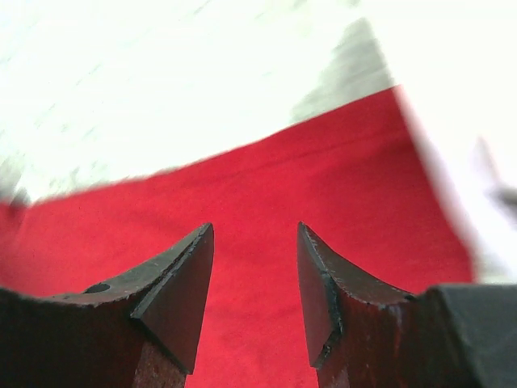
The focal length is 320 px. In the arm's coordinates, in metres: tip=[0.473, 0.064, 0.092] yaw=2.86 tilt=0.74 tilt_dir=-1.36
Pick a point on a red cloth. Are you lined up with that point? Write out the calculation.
Red cloth: at (342, 173)
Where the gripper would land if it went straight down: (302, 195)
Error right in the picture ~ 0.025 m
Error up in the picture ~ 0.018 m
Picture right, in the arm's axes = (cos(yaw), sin(yaw)) = (cos(2.86), sin(2.86)) = (-0.961, 0.278)
Picture up, in the arm's axes = (-sin(yaw), cos(yaw)) = (-0.278, -0.961)
Move = error right * picture right + error up * picture up = 0.025 * (-0.961, 0.278) + 0.018 * (-0.278, -0.961) = (-0.029, -0.010) m
Goal = tip + move = (0.473, 0.064) + (-0.029, -0.010) = (0.444, 0.054) m
Distance to move = sqrt((-0.029)**2 + (-0.010)**2) = 0.031 m
Lined up (within 0.02 m)? 0.031 >= 0.02, so no
